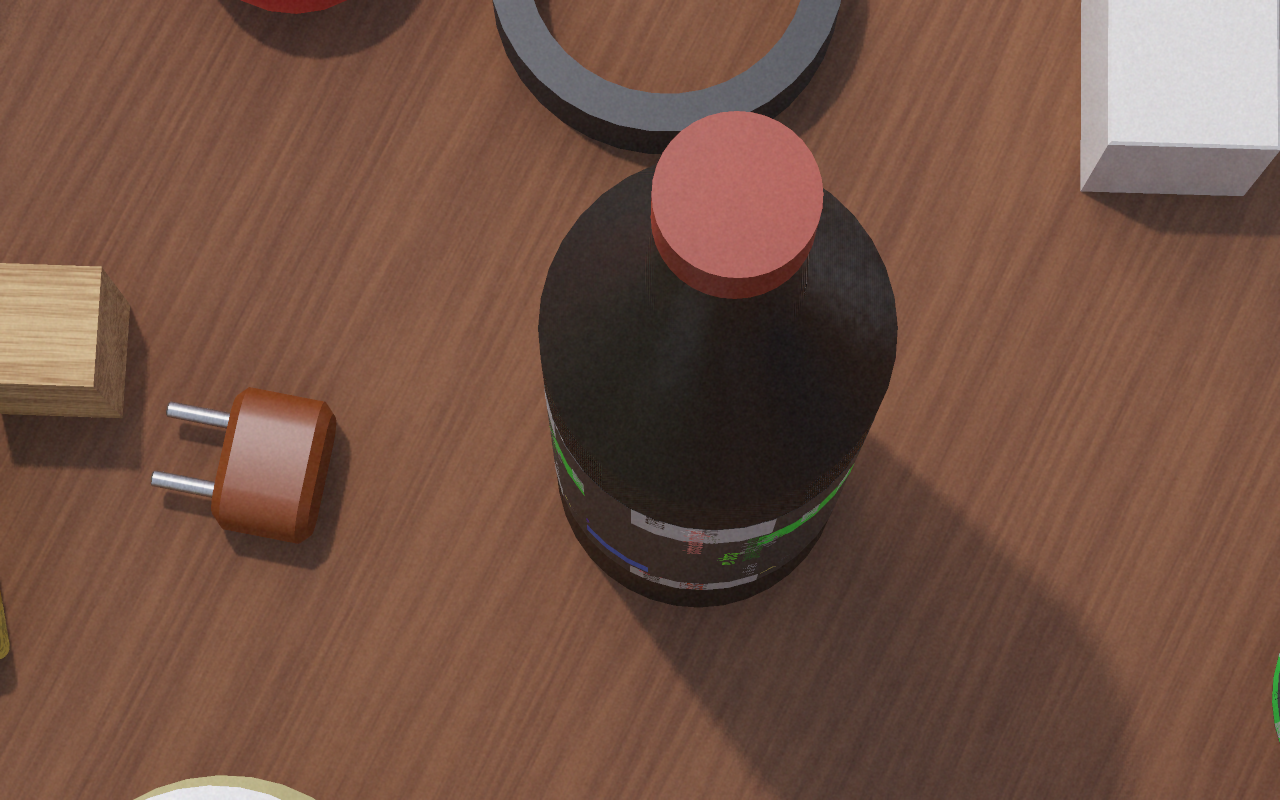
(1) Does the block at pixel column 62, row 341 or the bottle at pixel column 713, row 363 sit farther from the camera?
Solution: the block
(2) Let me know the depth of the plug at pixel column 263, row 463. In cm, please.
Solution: 80.8 centimeters
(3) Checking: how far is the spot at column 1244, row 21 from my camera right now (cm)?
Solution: 80.5 centimeters
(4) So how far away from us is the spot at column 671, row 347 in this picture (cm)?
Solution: 60.2 centimeters
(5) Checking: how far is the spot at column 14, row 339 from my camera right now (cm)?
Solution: 79.2 centimeters
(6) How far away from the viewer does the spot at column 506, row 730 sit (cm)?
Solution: 82.1 centimeters
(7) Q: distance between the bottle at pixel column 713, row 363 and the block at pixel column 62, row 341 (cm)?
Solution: 25.1 centimeters
